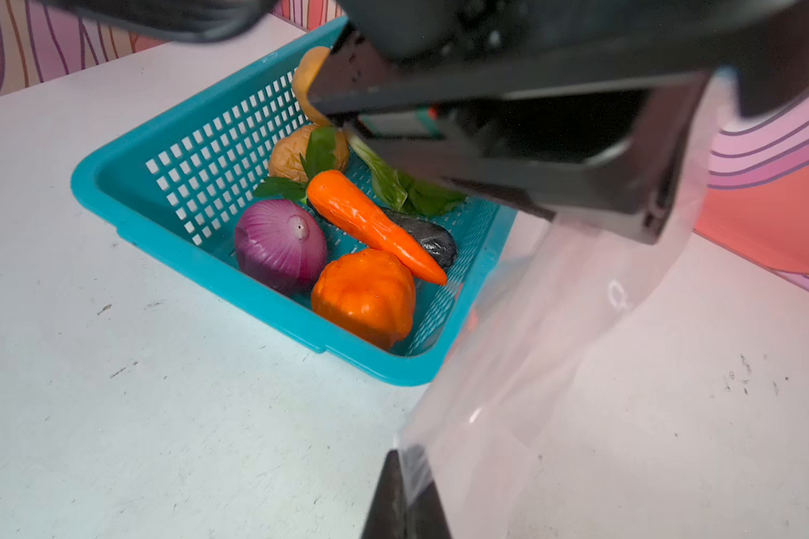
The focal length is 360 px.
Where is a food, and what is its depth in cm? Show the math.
Pixel: (361, 259)
Edges: (324, 268), (412, 315)
Apparent size = sqrt((412 - 324)**2 + (315 - 268)**2) = 100 px
Actual size ~ 7.2 cm
Distance from the camera = focal length * actual size / apparent size = 360 * 7.2 / 100 = 25.9 cm
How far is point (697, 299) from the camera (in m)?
0.380
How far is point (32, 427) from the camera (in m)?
0.232
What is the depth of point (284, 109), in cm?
35.8
